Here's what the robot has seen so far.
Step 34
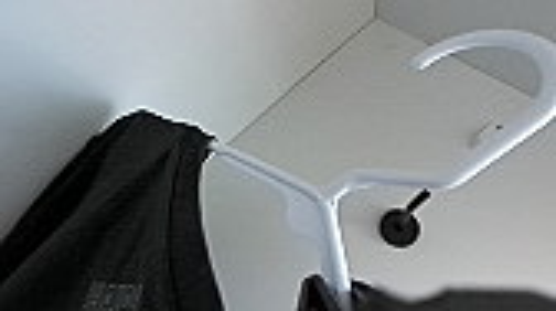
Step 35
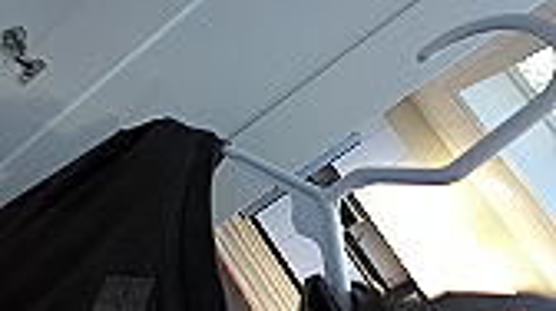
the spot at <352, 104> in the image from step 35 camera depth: 0.412 m
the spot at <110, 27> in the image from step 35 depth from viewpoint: 0.420 m
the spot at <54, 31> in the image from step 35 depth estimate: 0.426 m
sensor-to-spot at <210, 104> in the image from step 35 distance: 0.428 m
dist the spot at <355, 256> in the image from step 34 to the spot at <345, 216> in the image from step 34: 0.042 m
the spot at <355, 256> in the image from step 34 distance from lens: 0.299 m
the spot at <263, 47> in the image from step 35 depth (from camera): 0.413 m
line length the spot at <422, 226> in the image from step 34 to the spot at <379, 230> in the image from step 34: 0.043 m
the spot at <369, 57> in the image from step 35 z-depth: 0.403 m
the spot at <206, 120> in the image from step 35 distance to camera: 0.432 m
